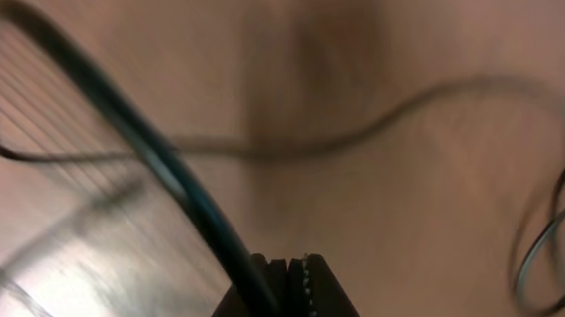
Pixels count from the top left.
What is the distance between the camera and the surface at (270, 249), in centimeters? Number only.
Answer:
28.0
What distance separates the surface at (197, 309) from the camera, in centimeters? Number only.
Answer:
26.7
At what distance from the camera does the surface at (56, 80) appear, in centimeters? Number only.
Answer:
25.2
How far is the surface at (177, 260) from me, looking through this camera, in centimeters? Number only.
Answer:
26.5
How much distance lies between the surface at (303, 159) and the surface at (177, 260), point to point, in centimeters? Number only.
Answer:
10.9
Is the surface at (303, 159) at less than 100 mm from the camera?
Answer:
No.
